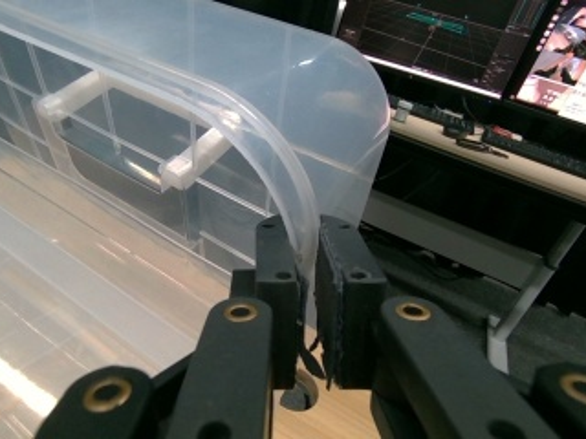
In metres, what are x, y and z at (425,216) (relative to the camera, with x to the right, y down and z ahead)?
(0.522, -0.011, 1.605)

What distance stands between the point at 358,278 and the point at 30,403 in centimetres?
22.0

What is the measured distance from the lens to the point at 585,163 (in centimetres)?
127.8

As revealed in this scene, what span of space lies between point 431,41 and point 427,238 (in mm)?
737

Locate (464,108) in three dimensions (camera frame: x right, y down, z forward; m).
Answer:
(0.620, -0.403, 1.480)

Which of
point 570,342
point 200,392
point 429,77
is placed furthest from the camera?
point 570,342

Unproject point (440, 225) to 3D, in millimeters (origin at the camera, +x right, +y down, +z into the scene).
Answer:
(574, 25, 1590)

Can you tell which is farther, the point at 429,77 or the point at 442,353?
the point at 429,77

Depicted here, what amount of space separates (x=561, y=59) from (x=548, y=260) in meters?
0.672

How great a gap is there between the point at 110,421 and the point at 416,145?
1.045m

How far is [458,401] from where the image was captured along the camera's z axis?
0.053m

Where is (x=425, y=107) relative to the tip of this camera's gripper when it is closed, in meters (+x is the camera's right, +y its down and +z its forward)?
(0.462, -0.403, 1.311)

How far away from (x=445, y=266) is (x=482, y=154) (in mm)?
1065

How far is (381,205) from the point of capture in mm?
1646

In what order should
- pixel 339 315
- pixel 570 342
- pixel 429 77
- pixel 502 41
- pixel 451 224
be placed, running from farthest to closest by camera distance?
pixel 570 342 → pixel 451 224 → pixel 429 77 → pixel 502 41 → pixel 339 315

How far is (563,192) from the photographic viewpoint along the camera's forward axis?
3.156 feet

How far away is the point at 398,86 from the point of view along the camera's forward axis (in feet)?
5.048

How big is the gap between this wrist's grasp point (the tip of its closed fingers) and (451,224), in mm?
1597

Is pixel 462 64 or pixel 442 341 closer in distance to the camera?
pixel 442 341

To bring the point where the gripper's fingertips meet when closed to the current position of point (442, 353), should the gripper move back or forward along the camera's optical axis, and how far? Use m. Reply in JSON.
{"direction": "back", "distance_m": 0.051}

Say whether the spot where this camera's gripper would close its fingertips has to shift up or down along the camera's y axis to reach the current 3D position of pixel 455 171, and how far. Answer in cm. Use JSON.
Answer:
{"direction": "up", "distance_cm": 12.5}

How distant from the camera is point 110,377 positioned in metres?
0.055

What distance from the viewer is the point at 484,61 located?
137.2 cm

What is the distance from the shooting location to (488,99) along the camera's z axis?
4.651 feet

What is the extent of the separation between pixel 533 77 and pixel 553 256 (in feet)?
2.014

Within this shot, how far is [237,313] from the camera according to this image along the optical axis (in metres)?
0.072

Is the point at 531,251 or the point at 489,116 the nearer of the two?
the point at 489,116
